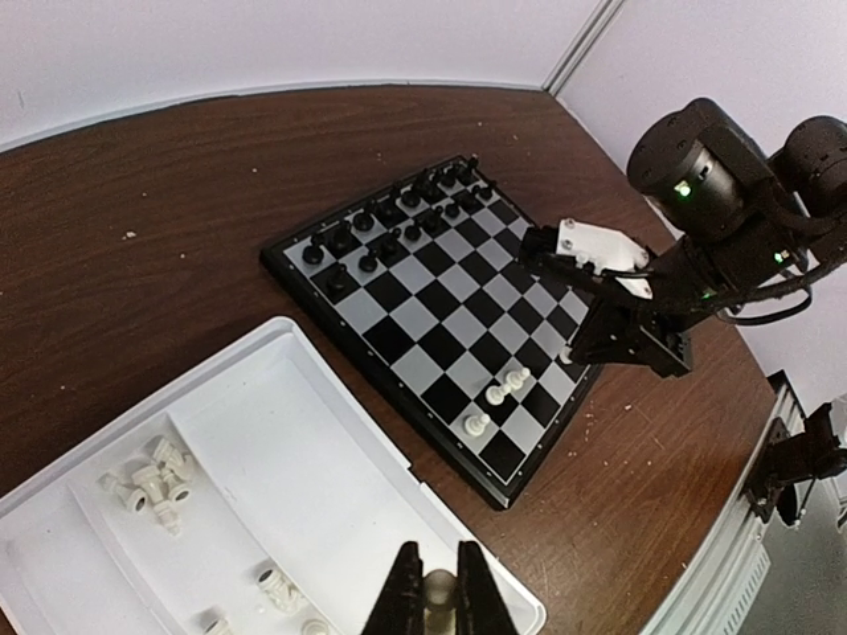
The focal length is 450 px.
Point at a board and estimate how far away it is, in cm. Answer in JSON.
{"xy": [442, 314], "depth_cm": 37.8}
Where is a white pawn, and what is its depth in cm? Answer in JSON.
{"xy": [478, 422], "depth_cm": 32.6}
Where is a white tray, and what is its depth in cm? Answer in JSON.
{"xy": [305, 488], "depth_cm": 27.9}
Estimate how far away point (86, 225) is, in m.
0.296
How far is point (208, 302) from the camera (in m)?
0.317
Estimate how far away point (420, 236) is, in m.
0.407
